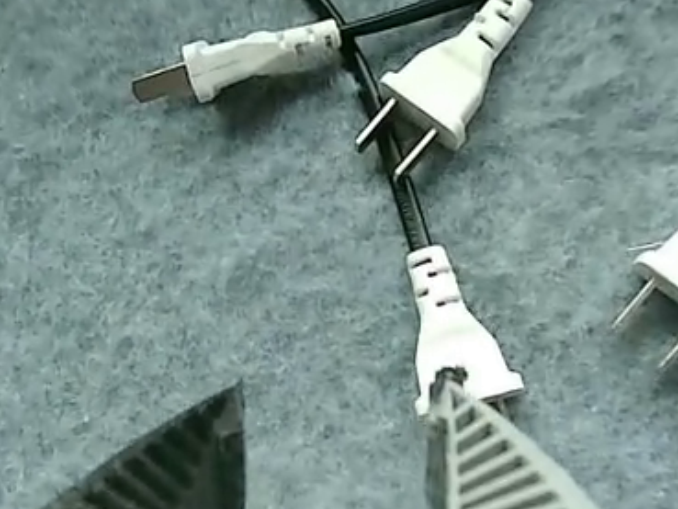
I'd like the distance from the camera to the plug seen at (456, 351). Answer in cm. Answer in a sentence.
The plug seen at (456, 351) sits about 19 cm away.
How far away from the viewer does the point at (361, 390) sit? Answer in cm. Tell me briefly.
20 cm.
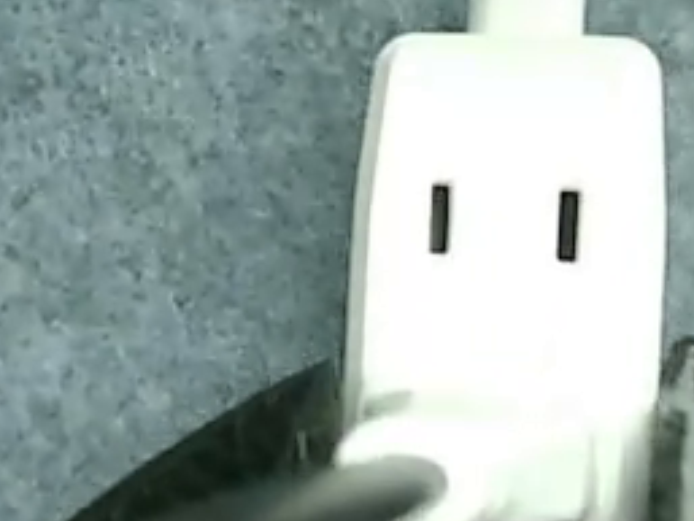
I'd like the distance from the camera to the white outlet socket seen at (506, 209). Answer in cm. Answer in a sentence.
The white outlet socket seen at (506, 209) sits about 11 cm away.
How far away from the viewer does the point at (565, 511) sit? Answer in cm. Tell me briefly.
11 cm.
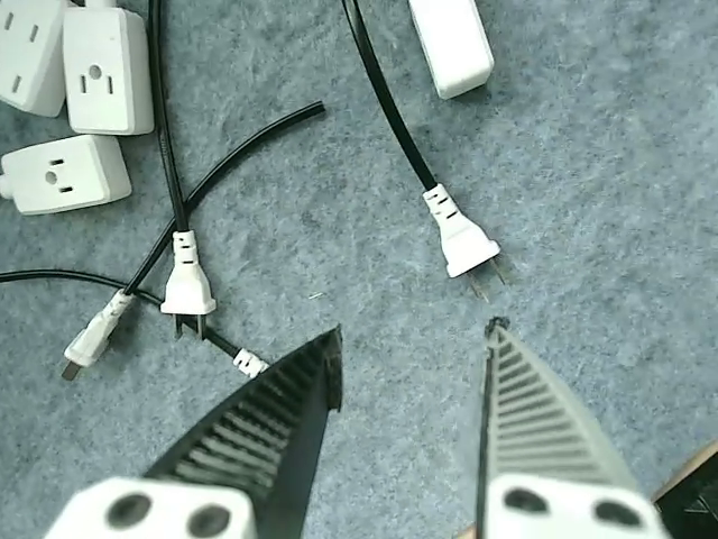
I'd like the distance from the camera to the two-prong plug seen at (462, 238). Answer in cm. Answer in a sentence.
The two-prong plug seen at (462, 238) sits about 22 cm away.
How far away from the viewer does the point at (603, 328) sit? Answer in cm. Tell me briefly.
23 cm.
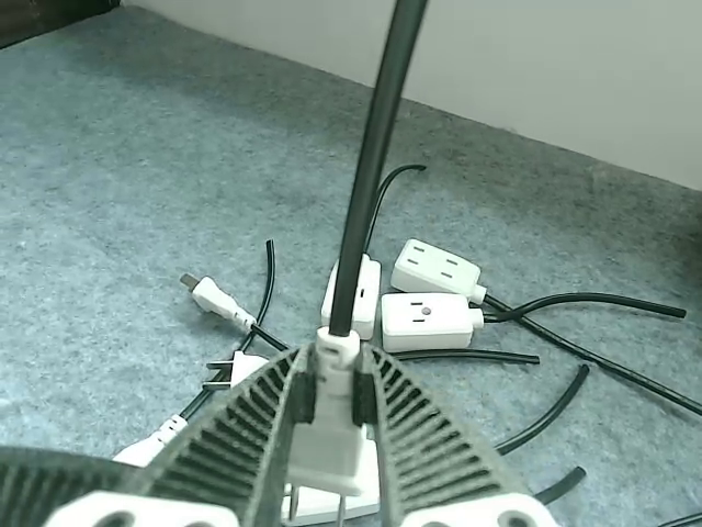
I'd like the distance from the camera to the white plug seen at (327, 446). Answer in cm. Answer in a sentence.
The white plug seen at (327, 446) sits about 12 cm away.
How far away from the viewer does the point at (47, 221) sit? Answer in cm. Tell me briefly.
35 cm.
